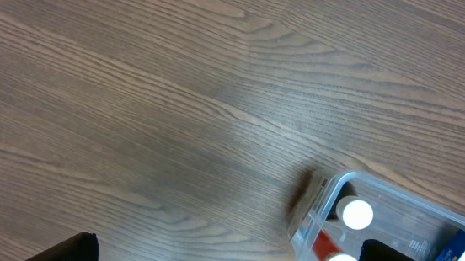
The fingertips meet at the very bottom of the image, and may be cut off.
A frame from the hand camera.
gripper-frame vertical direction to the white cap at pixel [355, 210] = Down.
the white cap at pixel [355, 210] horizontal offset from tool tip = 4.8in to the right.
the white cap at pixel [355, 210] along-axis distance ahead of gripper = 5.6in.
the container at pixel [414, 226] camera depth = 15.1in.
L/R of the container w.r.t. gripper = Right.
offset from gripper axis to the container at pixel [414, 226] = 10.4in to the right; 7.5in down.
